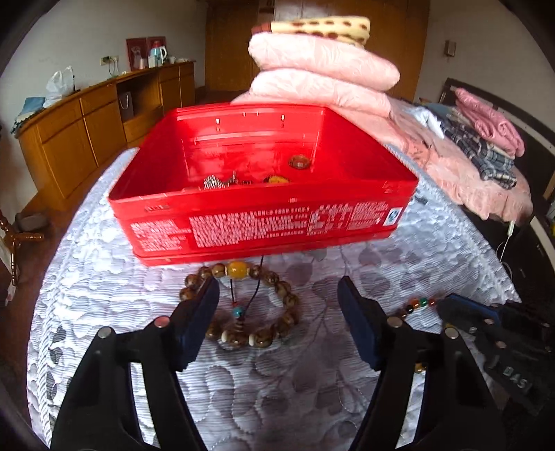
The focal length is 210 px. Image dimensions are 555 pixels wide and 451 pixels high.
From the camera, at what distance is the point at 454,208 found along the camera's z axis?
0.250 m

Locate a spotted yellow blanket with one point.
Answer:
(322, 29)

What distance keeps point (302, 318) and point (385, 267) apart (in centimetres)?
8.9

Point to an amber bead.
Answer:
[276,179]

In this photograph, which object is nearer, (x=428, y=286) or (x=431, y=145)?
(x=428, y=286)

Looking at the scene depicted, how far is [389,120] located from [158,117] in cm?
195.7

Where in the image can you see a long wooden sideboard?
[103, 117]

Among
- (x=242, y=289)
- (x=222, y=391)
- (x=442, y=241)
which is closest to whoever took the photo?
(x=222, y=391)

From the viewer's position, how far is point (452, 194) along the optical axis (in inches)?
28.29

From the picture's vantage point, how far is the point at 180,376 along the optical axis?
3.84 inches

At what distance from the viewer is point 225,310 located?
0.442 feet

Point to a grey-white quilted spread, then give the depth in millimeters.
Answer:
(277, 374), 107 millimeters

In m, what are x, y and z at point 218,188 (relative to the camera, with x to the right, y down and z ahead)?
(-0.035, -0.023, 0.118)

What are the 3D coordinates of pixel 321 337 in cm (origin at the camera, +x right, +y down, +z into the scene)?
(2.8, 7.2, 12.6)

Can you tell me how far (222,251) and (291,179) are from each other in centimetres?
13.3

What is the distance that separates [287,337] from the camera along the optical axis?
12.5 cm

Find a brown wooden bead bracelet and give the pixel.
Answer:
(242, 305)

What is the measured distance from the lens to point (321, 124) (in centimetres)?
32.1

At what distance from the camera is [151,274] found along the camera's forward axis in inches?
5.79

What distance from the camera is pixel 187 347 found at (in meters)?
0.066

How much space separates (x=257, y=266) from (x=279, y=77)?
0.874m

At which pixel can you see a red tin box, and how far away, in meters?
[263,222], 0.143 meters

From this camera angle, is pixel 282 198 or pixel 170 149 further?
pixel 170 149
